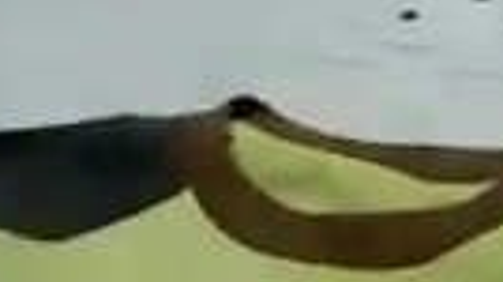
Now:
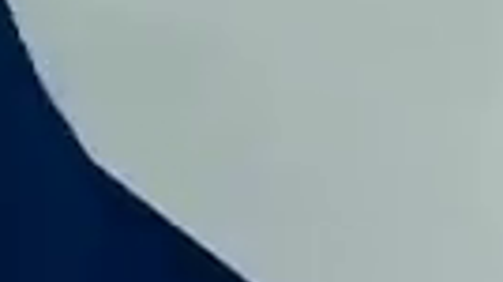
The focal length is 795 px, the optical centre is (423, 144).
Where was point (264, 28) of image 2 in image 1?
out of view
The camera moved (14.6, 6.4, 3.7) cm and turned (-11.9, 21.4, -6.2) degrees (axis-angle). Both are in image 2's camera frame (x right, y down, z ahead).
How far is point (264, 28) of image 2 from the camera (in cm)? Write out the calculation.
Same point in image 1: out of view, so can't triangulate
Depth ≈ 19.6 cm
